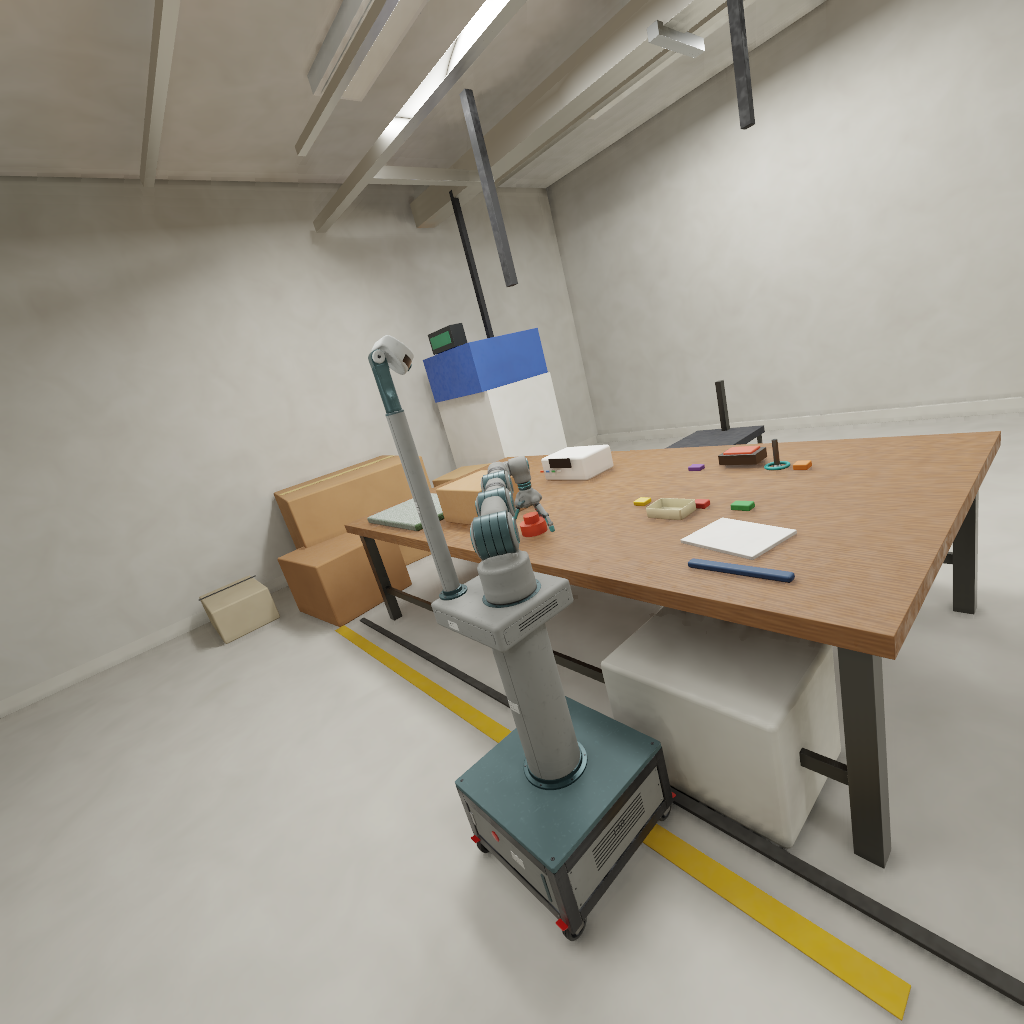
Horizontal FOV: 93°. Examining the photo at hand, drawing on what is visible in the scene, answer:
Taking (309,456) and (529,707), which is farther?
(309,456)

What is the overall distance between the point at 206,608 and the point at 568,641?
10.406 feet

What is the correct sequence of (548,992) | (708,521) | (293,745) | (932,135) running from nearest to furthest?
(548,992), (708,521), (293,745), (932,135)

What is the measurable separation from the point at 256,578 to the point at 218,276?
286.8 cm

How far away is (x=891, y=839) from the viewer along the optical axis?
135.5 cm

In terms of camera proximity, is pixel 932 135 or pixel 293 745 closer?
pixel 293 745

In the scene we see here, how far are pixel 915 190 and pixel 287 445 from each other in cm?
626.9

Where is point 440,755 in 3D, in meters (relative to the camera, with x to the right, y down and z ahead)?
(-0.315, 1.072, 2.121)

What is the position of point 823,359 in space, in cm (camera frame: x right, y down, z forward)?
(338.0, -165.5, 523.1)

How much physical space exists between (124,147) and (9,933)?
480.4 centimetres

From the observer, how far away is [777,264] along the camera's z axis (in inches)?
205.27

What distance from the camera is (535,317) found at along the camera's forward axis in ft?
22.801

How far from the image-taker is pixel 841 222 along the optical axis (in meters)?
4.695

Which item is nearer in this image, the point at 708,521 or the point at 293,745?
the point at 708,521

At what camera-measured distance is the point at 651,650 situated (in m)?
1.703

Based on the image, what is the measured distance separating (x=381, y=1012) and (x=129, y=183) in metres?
5.679

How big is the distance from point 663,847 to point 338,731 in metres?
1.678

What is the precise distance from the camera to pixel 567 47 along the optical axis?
3.882 metres

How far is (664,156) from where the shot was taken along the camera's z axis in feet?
18.488

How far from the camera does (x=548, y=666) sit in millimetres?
1375

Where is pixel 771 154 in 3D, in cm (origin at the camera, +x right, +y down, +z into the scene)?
(263.6, -363.1, 489.6)

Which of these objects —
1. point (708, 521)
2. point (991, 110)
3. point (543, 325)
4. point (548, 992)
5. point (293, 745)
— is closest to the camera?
point (548, 992)

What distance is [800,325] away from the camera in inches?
207.45
